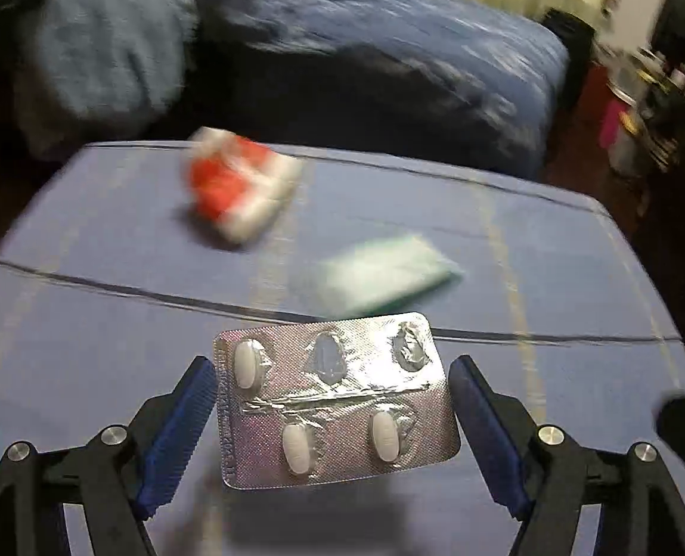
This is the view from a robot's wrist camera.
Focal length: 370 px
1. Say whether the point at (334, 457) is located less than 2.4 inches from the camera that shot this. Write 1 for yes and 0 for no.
0
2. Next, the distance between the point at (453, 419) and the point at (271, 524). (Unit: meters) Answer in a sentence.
From the point at (453, 419) to the point at (271, 524) it is 0.088 meters.
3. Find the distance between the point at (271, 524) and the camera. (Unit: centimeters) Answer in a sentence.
The distance from the camera to the point at (271, 524) is 12.6 centimeters.
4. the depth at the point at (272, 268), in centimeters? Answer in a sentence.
The z-distance from the camera to the point at (272, 268) is 21.9 centimeters.
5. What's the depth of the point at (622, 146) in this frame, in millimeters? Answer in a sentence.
The depth of the point at (622, 146) is 1547 millimeters.
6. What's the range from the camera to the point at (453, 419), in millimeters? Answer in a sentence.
The z-distance from the camera to the point at (453, 419) is 112 millimeters.
